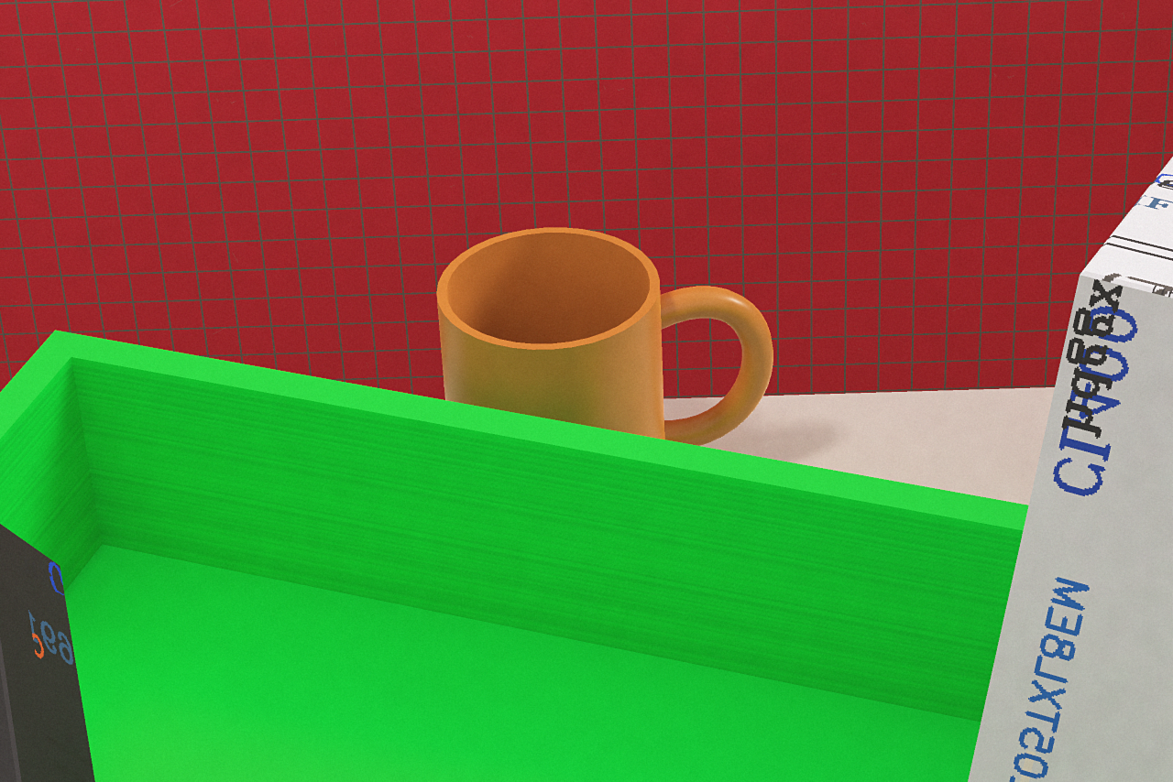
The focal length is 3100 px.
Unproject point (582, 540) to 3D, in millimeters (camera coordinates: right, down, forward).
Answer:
(-1, 44, 909)

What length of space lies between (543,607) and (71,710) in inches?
8.24

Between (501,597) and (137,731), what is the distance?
115 mm

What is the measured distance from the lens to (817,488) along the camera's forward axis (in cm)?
87.0

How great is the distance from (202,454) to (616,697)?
0.485 ft

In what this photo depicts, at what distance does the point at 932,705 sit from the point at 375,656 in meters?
0.167

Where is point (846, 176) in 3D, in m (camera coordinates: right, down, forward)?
(0.105, -0.087, 1.255)

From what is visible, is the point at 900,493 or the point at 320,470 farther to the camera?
the point at 320,470

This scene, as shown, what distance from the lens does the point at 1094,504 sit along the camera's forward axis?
1.974 feet

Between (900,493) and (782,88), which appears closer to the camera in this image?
(900,493)

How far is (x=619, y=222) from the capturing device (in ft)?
4.162

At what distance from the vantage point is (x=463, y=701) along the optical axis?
912 millimetres

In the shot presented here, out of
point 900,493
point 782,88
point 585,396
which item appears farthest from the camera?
point 782,88

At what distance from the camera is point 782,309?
1293 millimetres

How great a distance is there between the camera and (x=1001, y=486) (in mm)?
992

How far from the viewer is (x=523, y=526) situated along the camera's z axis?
91.4cm

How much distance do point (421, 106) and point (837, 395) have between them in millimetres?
276

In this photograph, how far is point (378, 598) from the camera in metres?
0.952

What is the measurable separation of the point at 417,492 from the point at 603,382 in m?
0.065

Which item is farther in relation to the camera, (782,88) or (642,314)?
(782,88)

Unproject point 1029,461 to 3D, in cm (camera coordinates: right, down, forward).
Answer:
(14.3, 2.3, 100.2)

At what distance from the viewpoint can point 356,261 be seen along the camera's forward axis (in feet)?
4.200

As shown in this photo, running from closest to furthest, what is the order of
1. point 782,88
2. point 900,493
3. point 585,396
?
point 900,493 < point 585,396 < point 782,88
